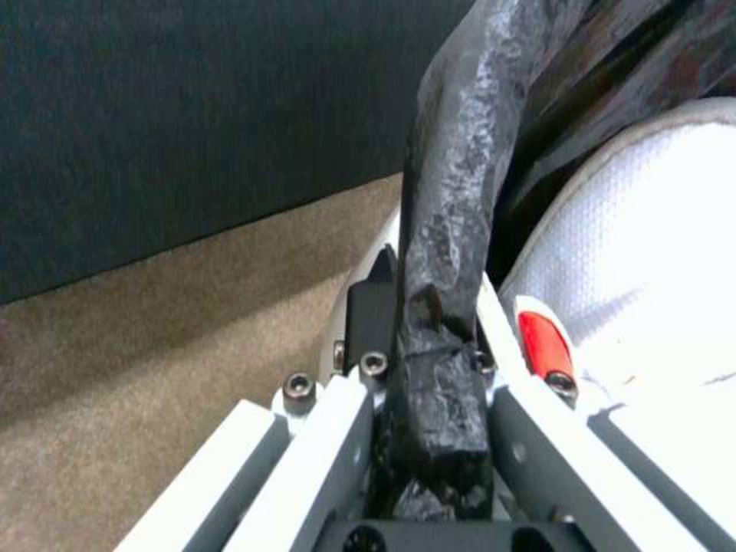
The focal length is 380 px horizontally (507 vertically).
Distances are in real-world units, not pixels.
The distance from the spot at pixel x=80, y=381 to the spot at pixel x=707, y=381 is 0.50 meters.
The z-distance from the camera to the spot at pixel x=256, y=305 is 0.48 meters.
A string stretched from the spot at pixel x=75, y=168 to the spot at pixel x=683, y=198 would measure 0.29 meters.
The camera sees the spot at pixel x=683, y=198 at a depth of 0.17 meters.
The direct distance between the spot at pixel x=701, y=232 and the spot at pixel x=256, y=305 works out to 0.43 meters.
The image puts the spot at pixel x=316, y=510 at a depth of 0.06 meters.
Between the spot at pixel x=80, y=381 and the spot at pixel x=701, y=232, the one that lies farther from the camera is the spot at pixel x=80, y=381.
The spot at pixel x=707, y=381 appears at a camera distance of 0.17 meters.
